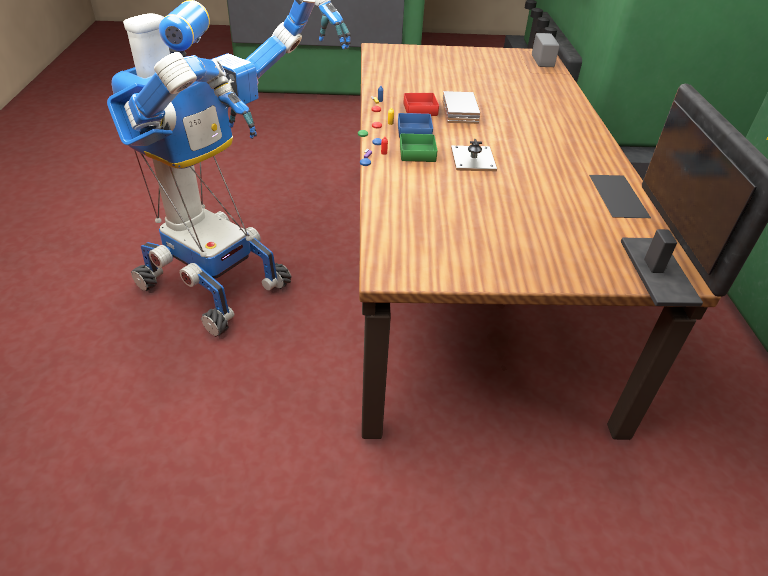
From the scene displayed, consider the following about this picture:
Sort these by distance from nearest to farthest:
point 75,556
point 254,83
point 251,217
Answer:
point 75,556 → point 254,83 → point 251,217

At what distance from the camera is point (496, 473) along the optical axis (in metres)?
2.18

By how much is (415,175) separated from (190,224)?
1087 millimetres

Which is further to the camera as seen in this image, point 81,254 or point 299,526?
point 81,254

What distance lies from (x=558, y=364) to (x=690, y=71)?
2.17m

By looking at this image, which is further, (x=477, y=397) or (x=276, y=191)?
(x=276, y=191)

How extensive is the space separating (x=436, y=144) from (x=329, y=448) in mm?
1248

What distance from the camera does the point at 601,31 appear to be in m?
3.62

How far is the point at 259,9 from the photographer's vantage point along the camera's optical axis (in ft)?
13.54

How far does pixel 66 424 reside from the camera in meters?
2.26

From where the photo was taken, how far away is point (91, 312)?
271.6cm

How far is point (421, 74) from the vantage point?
299.5 cm

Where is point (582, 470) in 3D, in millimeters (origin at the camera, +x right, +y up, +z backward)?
(741, -681, -2204)

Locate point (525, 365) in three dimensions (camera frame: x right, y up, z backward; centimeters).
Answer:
(62.0, -33.9, -258.6)

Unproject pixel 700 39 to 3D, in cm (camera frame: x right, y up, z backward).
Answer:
(183.2, 143.8, -341.6)

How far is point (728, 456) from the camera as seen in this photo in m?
2.28

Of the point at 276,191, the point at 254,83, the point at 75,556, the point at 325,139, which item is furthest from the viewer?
the point at 325,139

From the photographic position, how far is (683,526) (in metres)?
2.05

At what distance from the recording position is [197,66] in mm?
1874

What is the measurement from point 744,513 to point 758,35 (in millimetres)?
2757

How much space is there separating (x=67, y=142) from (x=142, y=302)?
1783 millimetres

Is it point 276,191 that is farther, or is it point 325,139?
point 325,139

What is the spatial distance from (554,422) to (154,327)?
70.08 inches
